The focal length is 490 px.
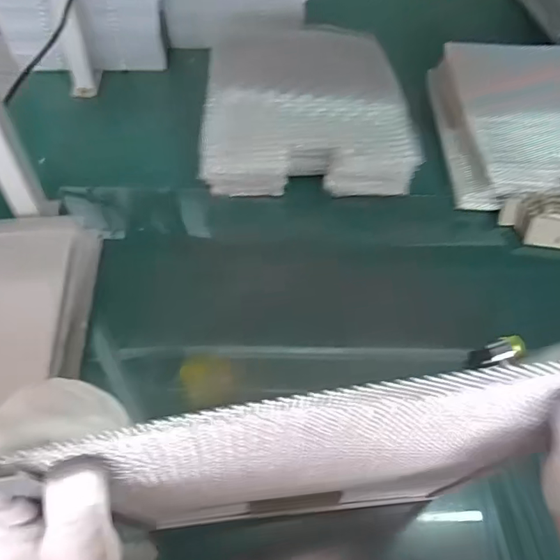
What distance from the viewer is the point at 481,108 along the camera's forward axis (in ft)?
2.430

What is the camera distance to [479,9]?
1.274 metres

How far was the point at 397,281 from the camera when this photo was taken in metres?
0.744

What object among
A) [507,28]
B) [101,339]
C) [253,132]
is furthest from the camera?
[507,28]

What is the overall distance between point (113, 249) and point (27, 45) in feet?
1.230

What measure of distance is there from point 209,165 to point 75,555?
0.523 meters

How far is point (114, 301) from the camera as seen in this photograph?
38.37 inches

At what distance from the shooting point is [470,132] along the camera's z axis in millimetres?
757

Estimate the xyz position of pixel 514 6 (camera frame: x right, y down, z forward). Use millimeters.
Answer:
(567, -661, 1190)

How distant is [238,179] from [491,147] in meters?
0.374

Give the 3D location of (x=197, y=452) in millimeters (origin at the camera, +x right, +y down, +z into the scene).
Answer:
(-41, 86, 246)

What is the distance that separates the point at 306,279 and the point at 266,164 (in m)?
0.214

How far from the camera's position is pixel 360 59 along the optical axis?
29.13 inches

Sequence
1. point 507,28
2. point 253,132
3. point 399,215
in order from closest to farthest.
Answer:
point 253,132, point 399,215, point 507,28

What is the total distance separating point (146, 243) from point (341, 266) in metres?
0.435

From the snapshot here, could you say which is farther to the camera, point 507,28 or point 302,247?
point 507,28

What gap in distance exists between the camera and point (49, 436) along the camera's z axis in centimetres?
19.5

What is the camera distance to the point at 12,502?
194 millimetres

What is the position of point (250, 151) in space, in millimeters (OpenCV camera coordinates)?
(-38, -169, 646)

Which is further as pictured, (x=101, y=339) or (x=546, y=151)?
(x=101, y=339)

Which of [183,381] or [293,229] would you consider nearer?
[293,229]

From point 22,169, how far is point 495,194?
2.043 ft

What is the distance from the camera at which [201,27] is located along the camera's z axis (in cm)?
91.2
